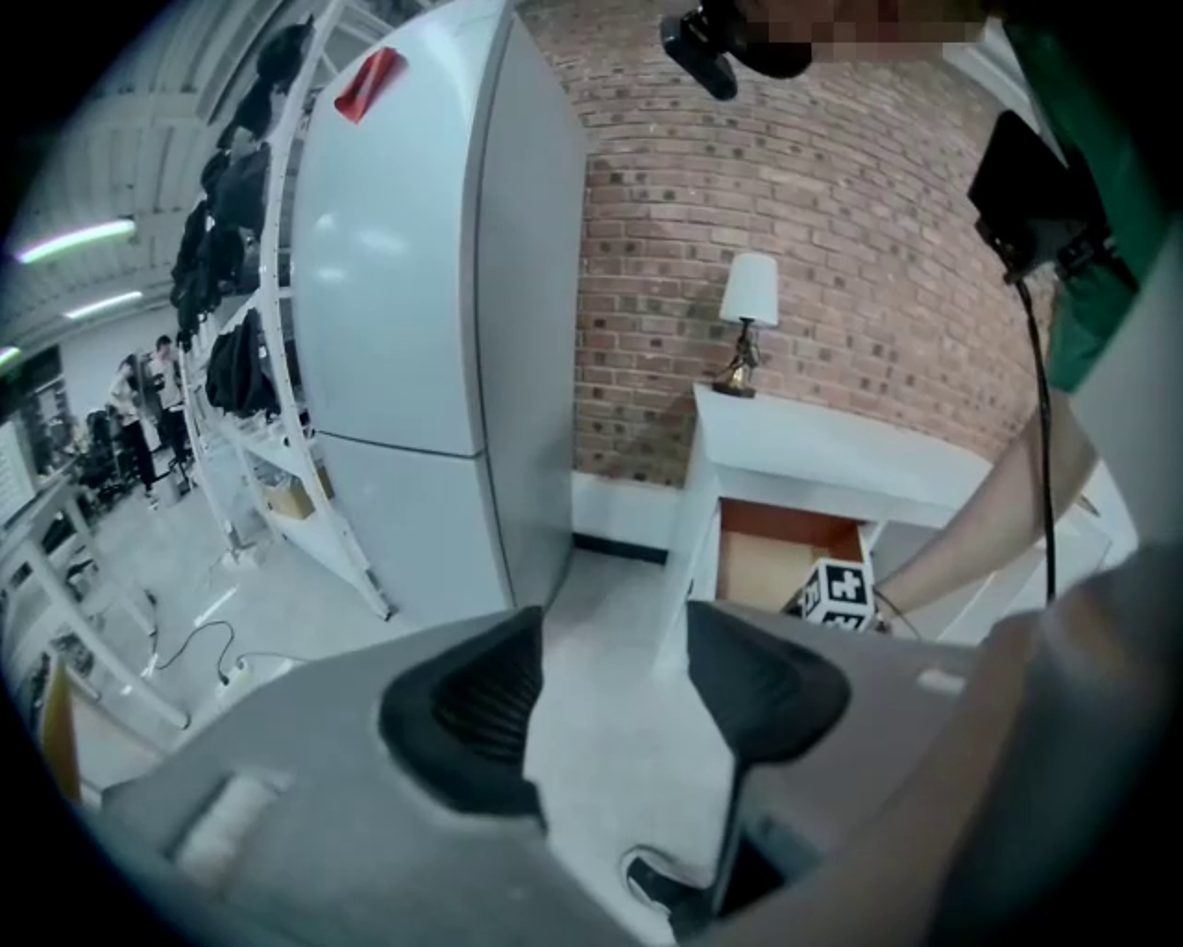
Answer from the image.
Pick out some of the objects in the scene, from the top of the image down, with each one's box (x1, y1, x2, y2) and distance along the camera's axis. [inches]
- table lamp: [713, 253, 778, 398], 22.6 in
- black and white marker cube: [800, 559, 874, 631], 9.5 in

